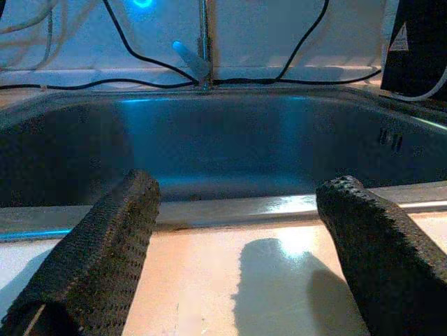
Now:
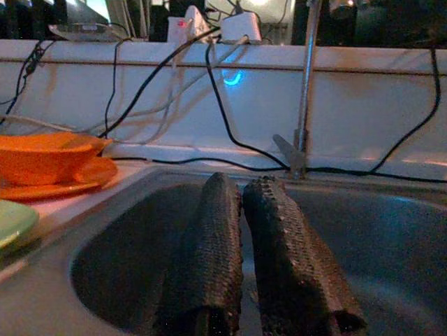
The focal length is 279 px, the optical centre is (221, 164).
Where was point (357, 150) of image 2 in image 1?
[263, 59]
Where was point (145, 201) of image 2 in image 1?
[34, 122]
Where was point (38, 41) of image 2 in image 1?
out of view
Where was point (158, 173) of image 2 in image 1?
[54, 97]
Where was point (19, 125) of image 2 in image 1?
out of view
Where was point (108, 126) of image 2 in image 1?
out of view
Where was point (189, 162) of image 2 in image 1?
[92, 85]
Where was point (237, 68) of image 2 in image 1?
out of view
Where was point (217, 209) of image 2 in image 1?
on the gripper
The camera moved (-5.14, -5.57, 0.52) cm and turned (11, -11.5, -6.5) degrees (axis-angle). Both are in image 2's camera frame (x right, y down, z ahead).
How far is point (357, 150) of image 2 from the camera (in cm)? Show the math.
In image 1: (263, 59)
Lens distortion: small
Corrected for the turn = (263, 59) rotated by (-11, 11.5, 6.5) degrees = (328, 121)
Shift in x = 328 - 357 = -29 px
Pixels from centre = 328 - 221 = 107 px
Depth = (focal length * move right - pixels from centre * move ahead) / shift = (279 * (-5.14) - 107 * 0.52) / (-29) = (-1434.06 - 55.64) / (-29) = -1489.7 / (-29) = 51.4 cm
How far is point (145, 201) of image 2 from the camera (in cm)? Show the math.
In image 1: (34, 122)
Lens distortion: small
Corrected for the turn = (34, 122) rotated by (-11, 11.5, 6.5) degrees = (111, 162)
Shift in y = 162 - 201 = -39 px
Pixels from centre = 162 - 164 = -2 px
Depth = (focal length * move down - pixels from centre * move ahead) / shift = (279 * (-5.57) - (-2) * 0.52) / (-39) = (-1554.03 - (-1.04)) / (-39) = -1552.99 / (-39) = 39.8 cm
